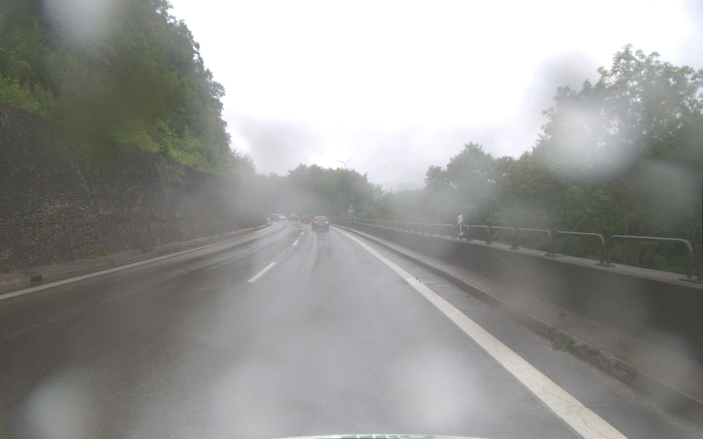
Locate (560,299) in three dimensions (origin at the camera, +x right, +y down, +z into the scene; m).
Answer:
(3.18, 1.25, 9.24)

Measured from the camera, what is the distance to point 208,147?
63.9 metres

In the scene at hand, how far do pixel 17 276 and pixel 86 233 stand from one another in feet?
18.0

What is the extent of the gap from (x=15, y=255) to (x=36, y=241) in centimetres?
156

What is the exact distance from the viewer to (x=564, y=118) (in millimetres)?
29386

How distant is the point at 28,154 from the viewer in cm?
1579

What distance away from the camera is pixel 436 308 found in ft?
33.9

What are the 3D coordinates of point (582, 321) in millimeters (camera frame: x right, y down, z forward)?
(2976, 1328, 7807)

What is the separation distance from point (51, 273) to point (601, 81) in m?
27.8

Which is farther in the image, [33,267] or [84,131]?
[84,131]

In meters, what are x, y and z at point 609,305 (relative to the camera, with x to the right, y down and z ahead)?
(3.21, 1.09, 7.52)

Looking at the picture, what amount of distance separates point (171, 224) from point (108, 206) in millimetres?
8072

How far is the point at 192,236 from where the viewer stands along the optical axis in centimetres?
3160

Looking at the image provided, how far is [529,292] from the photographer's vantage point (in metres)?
10.7

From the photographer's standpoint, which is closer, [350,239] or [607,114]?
[607,114]

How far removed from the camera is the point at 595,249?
32285mm

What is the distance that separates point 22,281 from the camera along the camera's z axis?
12.7m

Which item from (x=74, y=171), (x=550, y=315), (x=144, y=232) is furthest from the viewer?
(x=144, y=232)

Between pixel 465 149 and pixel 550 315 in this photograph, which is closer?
pixel 550 315

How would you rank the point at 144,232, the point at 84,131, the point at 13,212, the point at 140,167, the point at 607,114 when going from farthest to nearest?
the point at 607,114
the point at 140,167
the point at 144,232
the point at 84,131
the point at 13,212

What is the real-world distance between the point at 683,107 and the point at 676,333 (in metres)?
23.6

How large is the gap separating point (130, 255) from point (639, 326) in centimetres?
1728

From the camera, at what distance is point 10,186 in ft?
48.1
